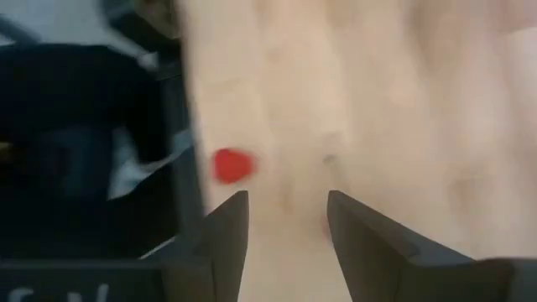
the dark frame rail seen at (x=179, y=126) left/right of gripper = left
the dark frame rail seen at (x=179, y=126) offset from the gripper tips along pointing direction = 89 millimetres
